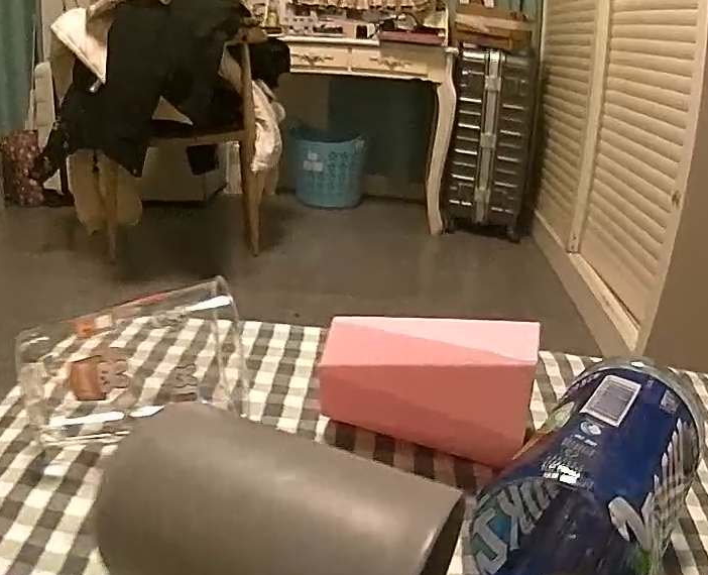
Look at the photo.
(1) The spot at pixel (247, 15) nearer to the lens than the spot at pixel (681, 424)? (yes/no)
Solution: no
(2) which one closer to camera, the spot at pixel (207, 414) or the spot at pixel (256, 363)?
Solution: the spot at pixel (207, 414)
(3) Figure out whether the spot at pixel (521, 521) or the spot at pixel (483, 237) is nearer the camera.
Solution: the spot at pixel (521, 521)
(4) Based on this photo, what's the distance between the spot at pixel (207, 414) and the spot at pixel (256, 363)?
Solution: 0.162 metres
